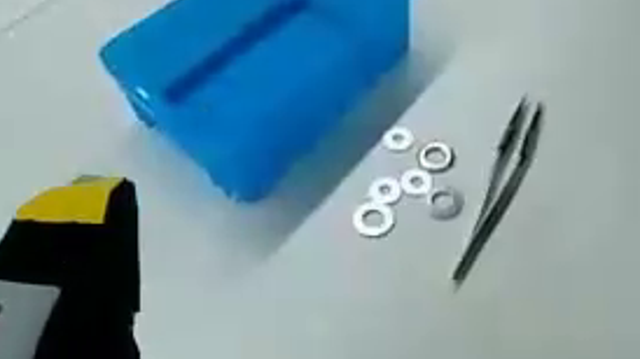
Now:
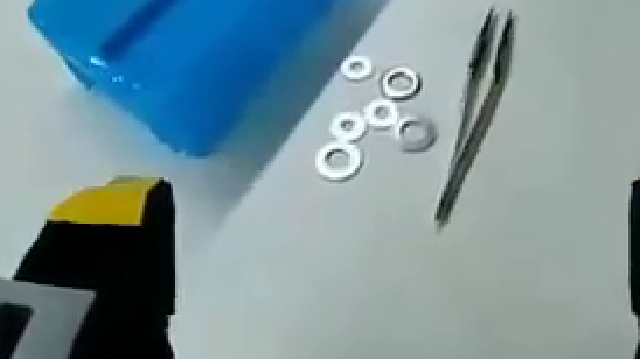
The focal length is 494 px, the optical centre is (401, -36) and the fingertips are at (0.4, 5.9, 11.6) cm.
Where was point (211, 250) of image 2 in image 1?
[250, 287]
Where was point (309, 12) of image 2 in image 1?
[357, 84]
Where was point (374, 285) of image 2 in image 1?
[395, 329]
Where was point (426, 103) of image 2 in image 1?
[456, 177]
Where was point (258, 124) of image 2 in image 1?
[304, 180]
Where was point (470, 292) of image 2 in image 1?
[478, 342]
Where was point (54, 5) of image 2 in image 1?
[124, 50]
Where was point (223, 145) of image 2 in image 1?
[271, 195]
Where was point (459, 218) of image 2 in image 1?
[475, 278]
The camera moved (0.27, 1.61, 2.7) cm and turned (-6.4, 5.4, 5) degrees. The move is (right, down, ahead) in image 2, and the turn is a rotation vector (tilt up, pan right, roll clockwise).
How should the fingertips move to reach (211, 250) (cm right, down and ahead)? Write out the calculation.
Same point in image 1: (250, 287)
Lens distortion: too large to triangulate
Depth by eye ≈ 16.1 cm
Right of the camera ≈ -7.5 cm
Down from the camera ≈ 11.4 cm
From the fingertips = (right, down, depth) - fingertips = (-7.5, 11.4, 16.1) - (0.4, 5.9, 11.6) = (-7.9, 5.5, 4.5) cm
Between the fingers? no
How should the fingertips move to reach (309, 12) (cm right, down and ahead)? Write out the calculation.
Same point in image 1: (357, 84)
Lens distortion: too large to triangulate
Depth by eye ≈ 25.5 cm
Right of the camera = (x - centre x) × depth / focal length = (309 - 401) × 25.5 / 494 = -4.7 cm
Down from the camera = (y - centre y) × depth / focal length = (12 - (-36)) × 25.5 / 494 = 2.5 cm
From the fingertips = (right, down, depth) - fingertips = (-4.7, 2.5, 25.5) - (0.4, 5.9, 11.6) = (-5.1, -3.4, 13.9) cm
Between the fingers? no
